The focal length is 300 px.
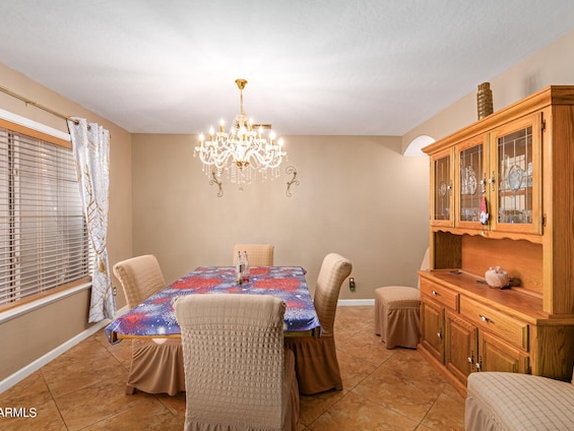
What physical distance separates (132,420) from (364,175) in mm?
3721

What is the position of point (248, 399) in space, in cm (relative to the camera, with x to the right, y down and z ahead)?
(-18, 89, 147)

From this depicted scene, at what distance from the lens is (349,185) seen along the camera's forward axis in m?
4.38

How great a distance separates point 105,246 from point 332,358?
2.72m

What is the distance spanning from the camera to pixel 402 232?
4386 millimetres

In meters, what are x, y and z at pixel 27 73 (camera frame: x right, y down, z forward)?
(-2.12, -1.16, 2.52)

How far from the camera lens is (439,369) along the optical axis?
2522 mm

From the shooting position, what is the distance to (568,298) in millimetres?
1619

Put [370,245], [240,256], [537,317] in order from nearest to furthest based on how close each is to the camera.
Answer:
[537,317] < [240,256] < [370,245]

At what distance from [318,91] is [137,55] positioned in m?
1.51

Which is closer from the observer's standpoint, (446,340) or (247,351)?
(247,351)

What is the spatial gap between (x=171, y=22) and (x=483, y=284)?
2.84m

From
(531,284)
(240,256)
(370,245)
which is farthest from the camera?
(370,245)

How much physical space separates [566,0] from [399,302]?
8.14 ft

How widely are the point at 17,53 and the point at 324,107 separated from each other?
8.35 feet

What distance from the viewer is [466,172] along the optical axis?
2.38m

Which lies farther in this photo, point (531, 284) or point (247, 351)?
point (531, 284)

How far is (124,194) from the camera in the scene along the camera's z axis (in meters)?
4.14

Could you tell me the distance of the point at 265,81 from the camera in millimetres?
2619

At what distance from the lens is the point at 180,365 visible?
7.11ft

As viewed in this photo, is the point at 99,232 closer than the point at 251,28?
No

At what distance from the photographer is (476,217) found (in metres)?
2.25

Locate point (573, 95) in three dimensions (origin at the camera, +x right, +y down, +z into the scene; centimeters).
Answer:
(151, -63, 158)
